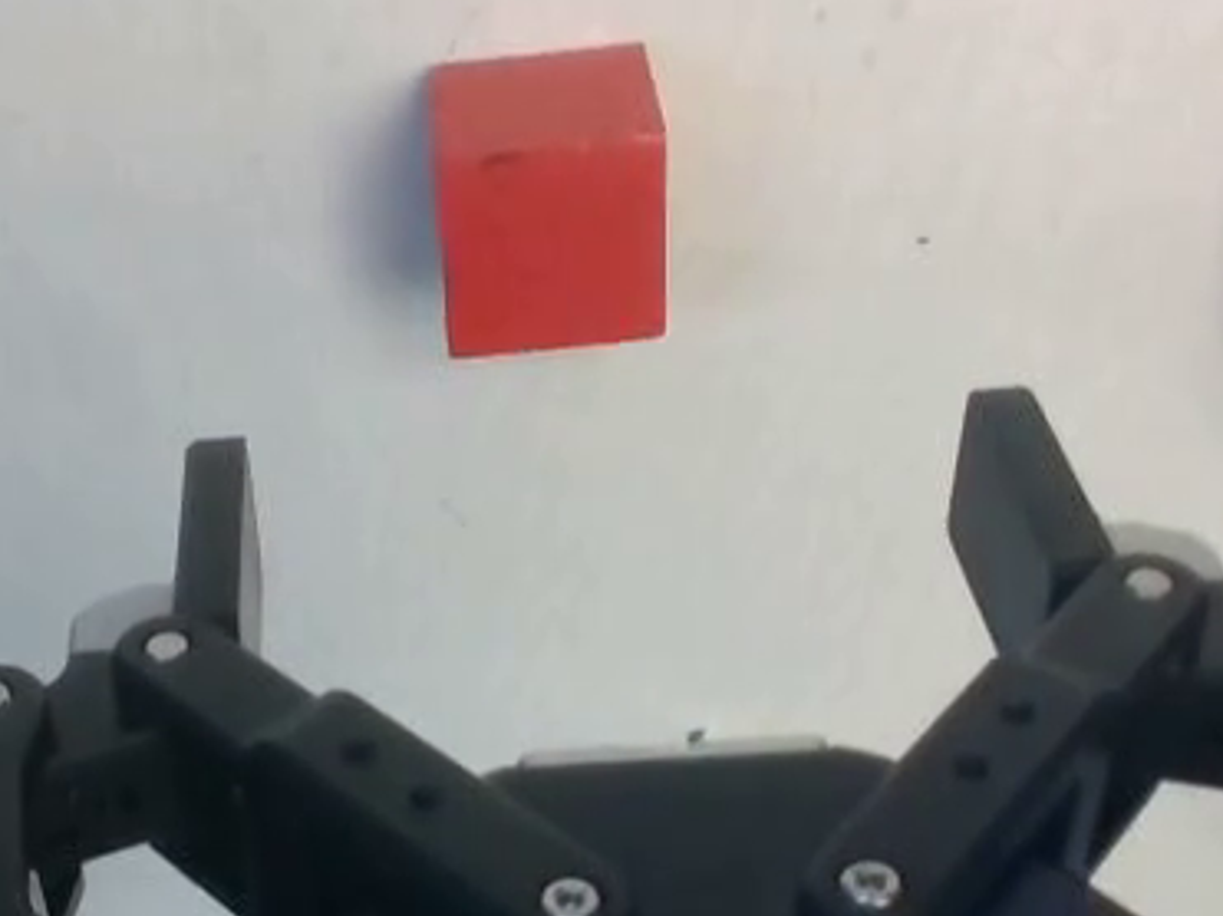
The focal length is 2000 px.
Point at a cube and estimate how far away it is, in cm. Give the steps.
Pixel: (545, 199)
Endpoints: (539, 55), (566, 347)
Size in the image = √((566 − 539)² + (347 − 55)²) = 293 px
Actual size ≈ 6.7 cm
Depth = focal length × actual size / size in the image = 2000 × 6.7 / 293 = 45.7 cm
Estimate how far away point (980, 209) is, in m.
0.487
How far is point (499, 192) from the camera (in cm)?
42.9
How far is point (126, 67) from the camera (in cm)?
46.7
